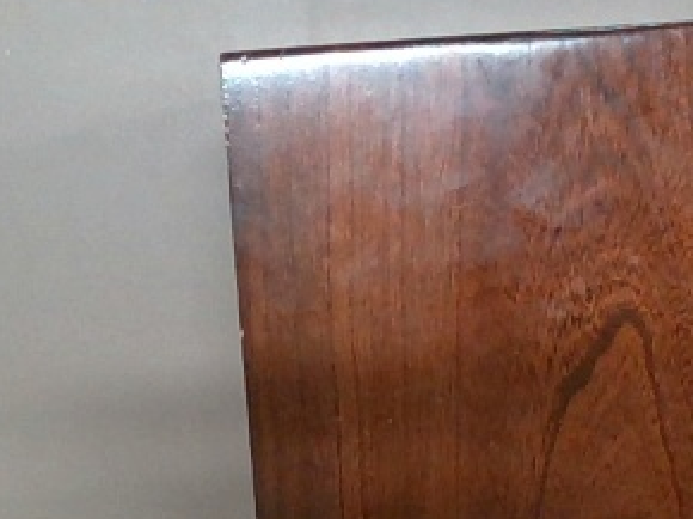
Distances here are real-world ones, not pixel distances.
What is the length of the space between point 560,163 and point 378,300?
0.296 feet

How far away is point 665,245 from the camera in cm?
37.4

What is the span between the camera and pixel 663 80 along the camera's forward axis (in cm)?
36.7

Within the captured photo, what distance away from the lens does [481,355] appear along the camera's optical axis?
37.7 cm

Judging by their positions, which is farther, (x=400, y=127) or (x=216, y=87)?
(x=216, y=87)

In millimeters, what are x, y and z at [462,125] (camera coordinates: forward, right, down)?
(367, 46, -53)

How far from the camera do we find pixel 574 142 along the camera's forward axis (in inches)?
14.52

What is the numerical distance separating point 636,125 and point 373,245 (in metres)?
0.114

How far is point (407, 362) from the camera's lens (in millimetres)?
376

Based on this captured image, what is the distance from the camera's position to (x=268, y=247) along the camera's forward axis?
370 millimetres

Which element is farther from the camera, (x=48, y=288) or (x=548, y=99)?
(x=48, y=288)

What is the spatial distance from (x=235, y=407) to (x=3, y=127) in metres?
0.226

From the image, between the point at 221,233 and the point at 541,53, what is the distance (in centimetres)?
27.0

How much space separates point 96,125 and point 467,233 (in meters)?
0.291

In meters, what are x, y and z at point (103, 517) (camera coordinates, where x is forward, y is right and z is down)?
(0.594, -0.156, 0.166)

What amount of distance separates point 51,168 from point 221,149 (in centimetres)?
10.6

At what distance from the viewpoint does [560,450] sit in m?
0.382

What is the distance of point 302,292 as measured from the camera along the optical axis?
37.2 centimetres

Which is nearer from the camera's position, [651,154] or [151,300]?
[651,154]

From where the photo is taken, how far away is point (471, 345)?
0.376 meters

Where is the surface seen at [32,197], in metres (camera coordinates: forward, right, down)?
(0.571, -0.196, -0.039)
